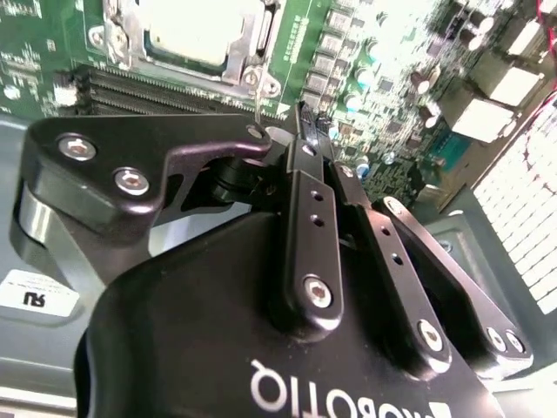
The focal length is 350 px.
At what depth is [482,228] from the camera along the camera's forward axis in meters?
0.171

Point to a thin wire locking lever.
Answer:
(259, 91)

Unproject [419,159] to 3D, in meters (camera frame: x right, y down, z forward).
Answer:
(0.090, -0.030, 0.217)

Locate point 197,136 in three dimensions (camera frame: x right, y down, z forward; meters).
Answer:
(-0.023, -0.021, 0.102)

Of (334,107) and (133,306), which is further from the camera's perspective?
(334,107)

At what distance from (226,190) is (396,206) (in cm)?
6.6

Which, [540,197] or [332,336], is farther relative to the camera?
[540,197]

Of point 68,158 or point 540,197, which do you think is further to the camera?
point 540,197

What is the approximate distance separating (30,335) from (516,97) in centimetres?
22.9

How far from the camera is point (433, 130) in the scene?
203 millimetres

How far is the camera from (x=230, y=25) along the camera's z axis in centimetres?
16.4

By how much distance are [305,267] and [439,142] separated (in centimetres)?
16.8

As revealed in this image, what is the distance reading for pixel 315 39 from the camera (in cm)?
17.3

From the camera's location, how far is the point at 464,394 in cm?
7.6

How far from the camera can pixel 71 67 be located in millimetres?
189

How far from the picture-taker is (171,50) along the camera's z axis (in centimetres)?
17.3

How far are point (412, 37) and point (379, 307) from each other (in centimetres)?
14.5

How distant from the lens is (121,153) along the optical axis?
81 mm
